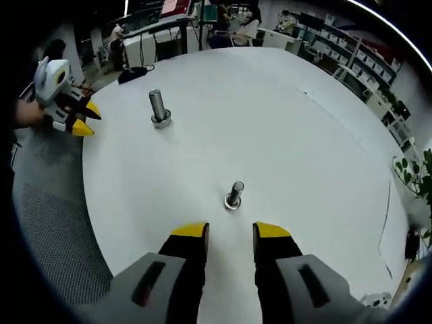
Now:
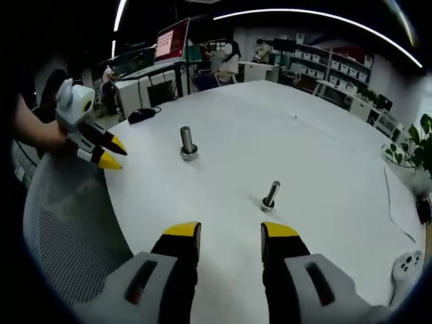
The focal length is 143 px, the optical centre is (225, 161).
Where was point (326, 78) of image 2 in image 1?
[349, 65]
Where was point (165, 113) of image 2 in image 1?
[158, 72]
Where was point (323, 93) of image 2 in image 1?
[343, 78]
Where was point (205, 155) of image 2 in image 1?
[181, 123]
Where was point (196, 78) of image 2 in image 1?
[210, 38]
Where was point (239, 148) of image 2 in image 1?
[223, 119]
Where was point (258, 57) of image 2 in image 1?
[281, 27]
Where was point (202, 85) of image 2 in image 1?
[216, 45]
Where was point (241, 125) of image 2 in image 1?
[236, 90]
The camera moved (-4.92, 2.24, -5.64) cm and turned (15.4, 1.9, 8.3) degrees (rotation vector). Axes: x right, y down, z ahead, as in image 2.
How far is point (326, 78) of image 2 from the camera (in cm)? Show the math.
Match in image 1: (349, 65)
Lens distortion: too large to triangulate
Estimated depth ~ 313.1 cm
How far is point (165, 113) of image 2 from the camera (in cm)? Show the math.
Match in image 1: (158, 72)
Lens distortion: too large to triangulate
Estimated depth ~ 48.4 cm
